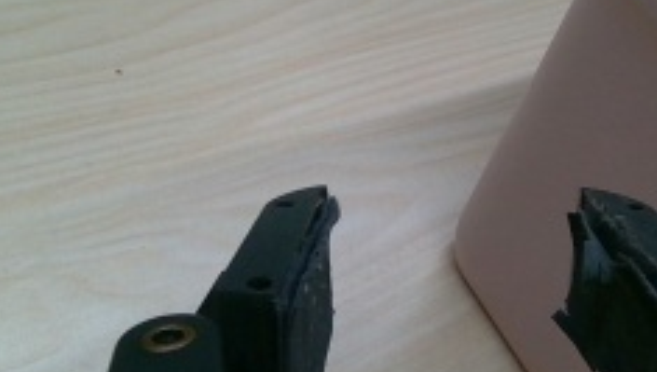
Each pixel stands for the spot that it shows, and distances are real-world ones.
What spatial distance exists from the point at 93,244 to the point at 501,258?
131 millimetres

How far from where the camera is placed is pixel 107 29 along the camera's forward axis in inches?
10.46

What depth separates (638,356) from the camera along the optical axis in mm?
76

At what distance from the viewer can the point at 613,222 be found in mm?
87

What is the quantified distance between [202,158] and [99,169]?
0.035 meters

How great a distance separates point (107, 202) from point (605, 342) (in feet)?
0.568

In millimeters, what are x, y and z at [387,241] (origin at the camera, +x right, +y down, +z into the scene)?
(22, 20, 221)

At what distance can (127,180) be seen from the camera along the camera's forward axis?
221 millimetres

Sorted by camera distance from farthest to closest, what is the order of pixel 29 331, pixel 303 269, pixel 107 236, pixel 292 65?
1. pixel 292 65
2. pixel 107 236
3. pixel 29 331
4. pixel 303 269

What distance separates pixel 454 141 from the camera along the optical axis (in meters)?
0.259

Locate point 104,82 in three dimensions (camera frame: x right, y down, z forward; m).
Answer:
(-0.085, -0.040, 0.247)

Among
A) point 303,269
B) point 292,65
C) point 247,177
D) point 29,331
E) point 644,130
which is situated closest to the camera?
point 303,269

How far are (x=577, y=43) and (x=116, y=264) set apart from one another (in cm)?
15.1

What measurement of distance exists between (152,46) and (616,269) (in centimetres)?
22.5

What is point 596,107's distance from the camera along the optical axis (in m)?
0.138

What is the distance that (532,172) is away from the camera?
0.165 m

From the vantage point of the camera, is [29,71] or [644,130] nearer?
[644,130]

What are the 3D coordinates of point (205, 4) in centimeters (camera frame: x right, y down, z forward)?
(-5.5, -8.3, 28.7)

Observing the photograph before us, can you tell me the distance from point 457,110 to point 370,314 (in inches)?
4.47

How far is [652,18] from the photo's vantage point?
0.117 metres

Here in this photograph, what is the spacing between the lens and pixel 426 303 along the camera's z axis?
0.682 feet

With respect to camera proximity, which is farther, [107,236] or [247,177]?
[247,177]

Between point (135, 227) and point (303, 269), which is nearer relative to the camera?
point (303, 269)
